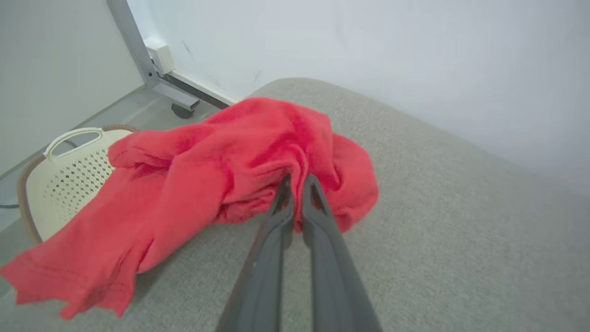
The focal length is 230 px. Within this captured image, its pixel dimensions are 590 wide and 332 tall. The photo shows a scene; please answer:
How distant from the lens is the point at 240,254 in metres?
0.170

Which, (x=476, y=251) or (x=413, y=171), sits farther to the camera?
(x=413, y=171)

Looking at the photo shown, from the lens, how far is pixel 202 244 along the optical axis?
0.173 meters

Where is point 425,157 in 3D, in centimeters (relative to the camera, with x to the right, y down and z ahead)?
(15.2, -2.3, 26.1)

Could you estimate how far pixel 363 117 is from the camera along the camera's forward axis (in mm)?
299

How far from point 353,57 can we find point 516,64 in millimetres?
245

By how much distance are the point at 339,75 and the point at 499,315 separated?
430 millimetres

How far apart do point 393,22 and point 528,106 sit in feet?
0.804

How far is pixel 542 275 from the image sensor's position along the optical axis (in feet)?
0.593

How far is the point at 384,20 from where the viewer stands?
35.3cm

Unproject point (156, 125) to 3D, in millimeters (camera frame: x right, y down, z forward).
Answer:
(-474, -171, 741)

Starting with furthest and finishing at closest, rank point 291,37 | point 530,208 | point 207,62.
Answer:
point 207,62
point 291,37
point 530,208

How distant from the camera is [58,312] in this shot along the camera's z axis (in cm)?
14.1

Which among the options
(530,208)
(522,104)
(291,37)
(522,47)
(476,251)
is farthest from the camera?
(291,37)

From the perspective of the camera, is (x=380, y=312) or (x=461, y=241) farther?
(x=461, y=241)

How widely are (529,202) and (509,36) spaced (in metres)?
0.229

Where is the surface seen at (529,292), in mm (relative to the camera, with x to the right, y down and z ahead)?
(190, 95, 170)

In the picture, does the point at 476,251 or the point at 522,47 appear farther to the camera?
the point at 522,47

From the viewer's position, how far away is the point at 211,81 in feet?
2.201

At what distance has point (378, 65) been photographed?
40.1 cm

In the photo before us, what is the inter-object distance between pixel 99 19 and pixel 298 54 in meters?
0.573

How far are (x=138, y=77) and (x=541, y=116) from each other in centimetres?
102.4

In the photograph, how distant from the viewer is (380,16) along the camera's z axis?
35.2 centimetres
